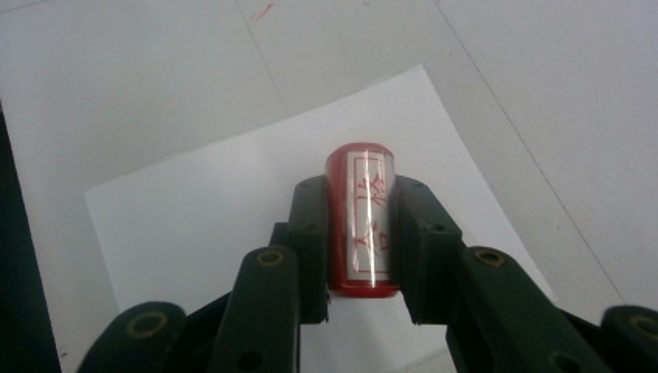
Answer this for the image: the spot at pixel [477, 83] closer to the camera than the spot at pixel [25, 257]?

No.

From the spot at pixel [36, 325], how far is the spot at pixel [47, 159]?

Around 0.062 m.

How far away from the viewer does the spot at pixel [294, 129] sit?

Around 0.142 m.

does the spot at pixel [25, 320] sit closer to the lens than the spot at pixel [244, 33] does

Yes.

